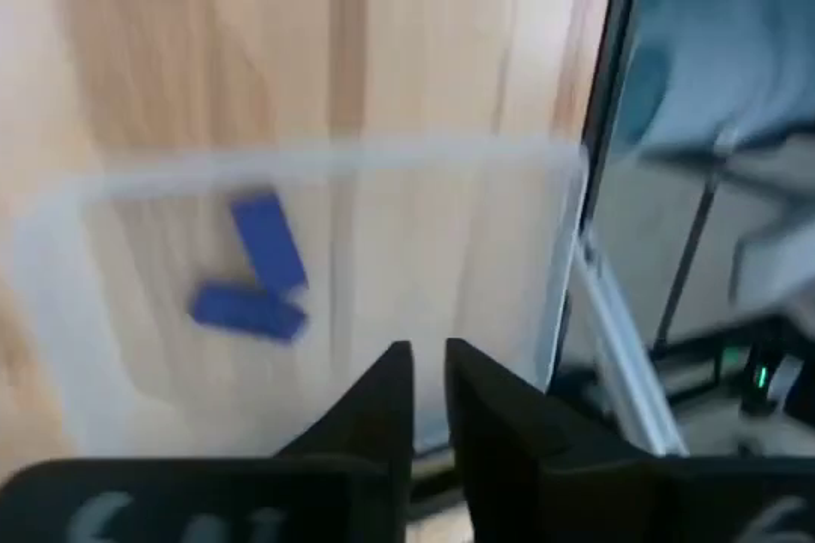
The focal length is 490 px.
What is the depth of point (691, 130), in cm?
27.1
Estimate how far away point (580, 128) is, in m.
0.237
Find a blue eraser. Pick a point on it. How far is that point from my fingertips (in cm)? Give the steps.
Where the fingertips would meet: at (426, 361), depth: about 11.0 cm
Blue eraser: at (260, 220), depth: about 19.1 cm
Forward = object depth - fingertip depth = 19.1 - 11.0 = 8.1 cm
Right of the fingertips: about -5.7 cm
Down from the fingertips: about -4.1 cm
Total distance = sqrt(forward^2 + right^2 + down^2) = sqrt(8.1^2 + (-5.7)^2 + (-4.1)^2) = 10.7 cm
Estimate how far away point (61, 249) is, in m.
0.170
